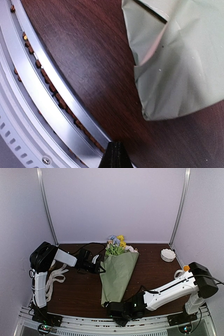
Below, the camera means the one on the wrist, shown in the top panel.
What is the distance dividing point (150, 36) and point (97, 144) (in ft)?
0.355

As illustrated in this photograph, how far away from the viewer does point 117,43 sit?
0.093 meters

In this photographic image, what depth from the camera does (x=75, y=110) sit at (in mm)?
97

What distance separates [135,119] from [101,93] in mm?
36

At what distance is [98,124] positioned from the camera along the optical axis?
0.098 m

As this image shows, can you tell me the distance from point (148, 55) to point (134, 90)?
0.031 metres

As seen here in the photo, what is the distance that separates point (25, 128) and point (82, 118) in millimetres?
70

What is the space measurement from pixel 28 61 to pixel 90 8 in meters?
0.077

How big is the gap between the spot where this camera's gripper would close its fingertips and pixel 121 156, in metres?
0.025

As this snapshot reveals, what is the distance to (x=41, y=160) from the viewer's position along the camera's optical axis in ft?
0.324

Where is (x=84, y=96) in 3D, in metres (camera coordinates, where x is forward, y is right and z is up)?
(0.096, -0.024, -0.011)

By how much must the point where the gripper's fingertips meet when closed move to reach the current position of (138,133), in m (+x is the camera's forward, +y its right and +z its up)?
(0.007, 0.020, 0.009)

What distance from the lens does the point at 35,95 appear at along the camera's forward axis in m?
0.095

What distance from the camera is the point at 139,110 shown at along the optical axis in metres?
0.097

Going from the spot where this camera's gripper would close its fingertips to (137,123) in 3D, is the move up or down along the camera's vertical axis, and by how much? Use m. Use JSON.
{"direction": "up", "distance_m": 0.019}

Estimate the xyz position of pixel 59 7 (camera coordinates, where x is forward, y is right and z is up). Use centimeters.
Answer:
(9.0, -5.2, 7.3)

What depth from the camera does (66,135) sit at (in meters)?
0.099

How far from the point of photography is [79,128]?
10.1 cm

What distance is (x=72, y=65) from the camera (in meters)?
0.094

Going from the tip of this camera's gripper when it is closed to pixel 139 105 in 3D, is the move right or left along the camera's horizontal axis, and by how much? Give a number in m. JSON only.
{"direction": "right", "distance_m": 0.020}

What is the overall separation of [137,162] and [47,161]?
0.099m

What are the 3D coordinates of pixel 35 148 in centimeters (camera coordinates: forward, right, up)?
(9.8, -8.6, -7.2)
